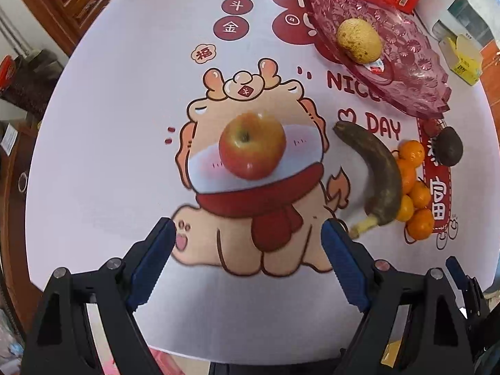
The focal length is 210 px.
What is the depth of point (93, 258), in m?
0.200
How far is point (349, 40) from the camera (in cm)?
22.8
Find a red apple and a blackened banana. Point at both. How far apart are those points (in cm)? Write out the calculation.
Red apple: at (251, 143), depth ≈ 18.3 cm
Blackened banana: at (381, 207), depth ≈ 17.7 cm
Difference in the image plane ≈ 14.4 cm
Depth difference = 18.3 - 17.7 = 0.6 cm
Straight-line distance = √(difference in the image plane² + depth difference²) = √(14.4² + 0.6²) = 14.4 cm
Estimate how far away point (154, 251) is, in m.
0.087
